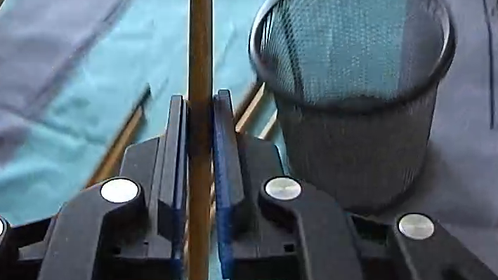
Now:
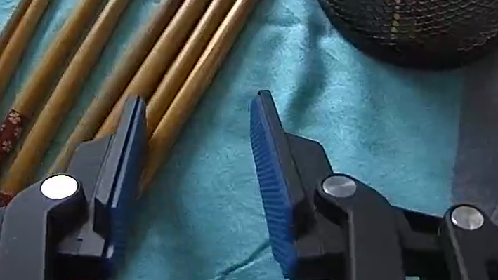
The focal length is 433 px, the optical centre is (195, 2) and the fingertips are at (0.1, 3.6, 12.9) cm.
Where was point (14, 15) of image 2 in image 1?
[93, 172]
